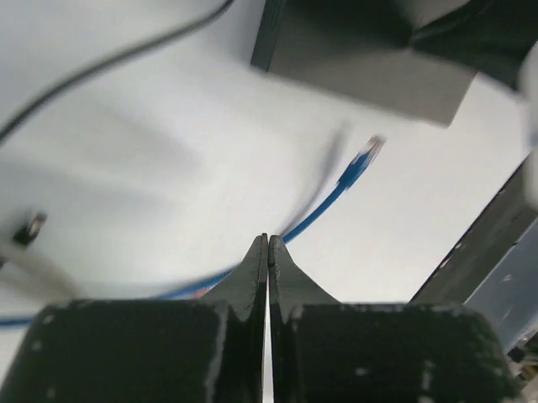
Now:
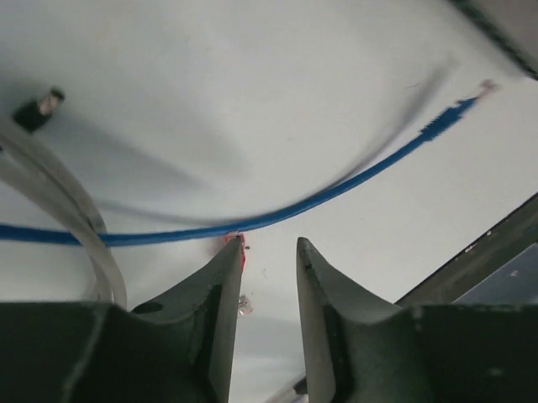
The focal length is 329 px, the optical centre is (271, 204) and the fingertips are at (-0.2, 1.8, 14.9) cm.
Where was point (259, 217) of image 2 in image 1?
[215, 276]
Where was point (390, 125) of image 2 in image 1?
[312, 180]
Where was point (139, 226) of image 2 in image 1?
[123, 295]
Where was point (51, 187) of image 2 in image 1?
[43, 285]
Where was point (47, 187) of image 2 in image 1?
[40, 286]
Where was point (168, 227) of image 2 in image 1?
[146, 294]
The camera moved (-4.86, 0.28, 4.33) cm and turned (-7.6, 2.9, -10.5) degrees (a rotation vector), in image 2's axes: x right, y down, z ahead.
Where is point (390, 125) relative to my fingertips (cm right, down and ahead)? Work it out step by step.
Same point in image 1: (312, 180)
Lens distortion: small
Corrected for the turn = (312, 180) rotated by (7.6, -2.9, 10.5) degrees = (304, 142)
Shift in x = 304 − 390 = -86 px
Pixels from centre = 304 − 271 = 33 px
Depth = (focal length × move right − pixels from centre × move ahead) / shift = (329 × (-4.86) − 33 × 4.33) / (-86) = (-1598.94 − 142.89) / (-86) = -1741.83 / (-86) = 20.3 cm
Right of the camera = (x − centre x) × depth / focal length = (390 − 271) × 20.3 / 329 = 7.3 cm
Down from the camera = (y − centre y) × depth / focal length = (125 − 204) × 20.3 / 329 = -4.9 cm
From the fingertips = (right, down, depth) − fingertips = (7.3, -4.9, 20.3) − (-0.2, 1.8, 14.9) = (7.5, -6.7, 5.4) cm
Would closing now pinch that exact spot? no
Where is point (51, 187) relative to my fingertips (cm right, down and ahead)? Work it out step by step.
Same point in image 1: (43, 285)
Lens distortion: small
Corrected for the turn = (43, 285) rotated by (7.6, -2.9, 10.5) degrees = (14, 197)
Shift in x = 14 − 51 = -37 px
Pixels from centre = 14 − 271 = -257 px
Depth = (focal length × move right − pixels from centre × move ahead) / shift = (329 × (-4.86) − (-257) × 4.33) / (-37) = (-1598.94 − (-1112.81)) / (-37) = -486.13 / (-37) = 13.1 cm
Right of the camera = (x − centre x) × depth / focal length = (51 − 271) × 13.1 / 329 = -8.8 cm
Down from the camera = (y − centre y) × depth / focal length = (187 − 204) × 13.1 / 329 = -0.7 cm
From the fingertips = (right, down, depth) − fingertips = (-8.8, -0.7, 13.1) − (-0.2, 1.8, 14.9) = (-8.6, -2.5, -1.8) cm
Would closing now pinch that exact spot? no
